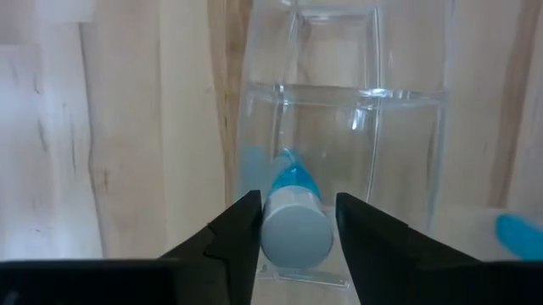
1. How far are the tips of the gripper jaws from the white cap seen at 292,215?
Around 2.9 cm to the white cap seen at 292,215.
